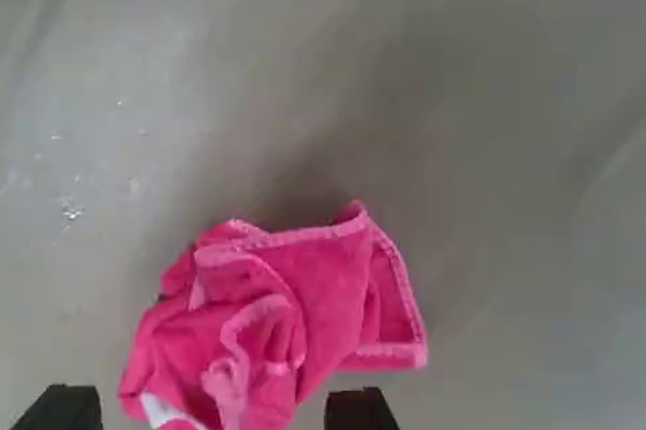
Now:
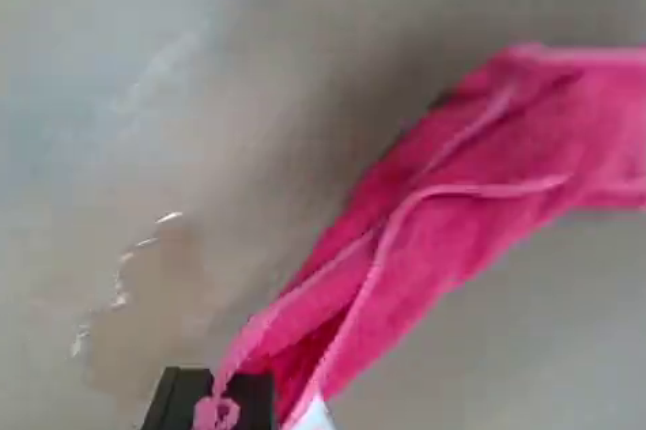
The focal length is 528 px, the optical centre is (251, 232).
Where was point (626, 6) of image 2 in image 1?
[320, 165]
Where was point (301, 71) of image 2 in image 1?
[4, 286]
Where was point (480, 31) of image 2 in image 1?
[173, 217]
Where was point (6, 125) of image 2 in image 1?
out of view
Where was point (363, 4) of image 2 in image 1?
[41, 214]
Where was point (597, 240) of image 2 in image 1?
[390, 395]
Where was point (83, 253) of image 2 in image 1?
out of view
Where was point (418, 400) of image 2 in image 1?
out of view
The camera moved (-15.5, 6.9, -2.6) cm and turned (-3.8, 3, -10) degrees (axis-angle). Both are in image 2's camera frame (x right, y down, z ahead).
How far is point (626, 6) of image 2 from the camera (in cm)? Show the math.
Same point in image 1: (320, 165)
Lens distortion: small
Corrected for the turn = (320, 165) rotated by (3.8, -3, 10) degrees = (306, 140)
Shift in x = 306 − 626 = -320 px
Pixels from centre = 306 − 251 = 55 px
Depth = (focal length × move right − pixels from centre × move ahead) ÷ shift = (528 × (-15.5) − 55 × (-2.6)) ÷ (-320) = (-8184 − (-143)) ÷ (-320) = -8041 ÷ (-320) = 25.1 cm
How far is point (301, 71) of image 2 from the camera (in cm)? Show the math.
Same point in image 1: (4, 286)
Lens distortion: small
Corrected for the turn = (4, 286) rotated by (3.8, -3, 10) degrees = (-33, 205)
Shift in x = -33 − 301 = -334 px
Pixels from centre = -33 − 251 = -284 px
Depth = (focal length × move right − pixels from centre × move ahead) ÷ shift = (528 × (-15.5) − (-284) × (-2.6)) ÷ (-334) = (-8184 − 738.4) ÷ (-334) = -8922.4 ÷ (-334) = 26.7 cm
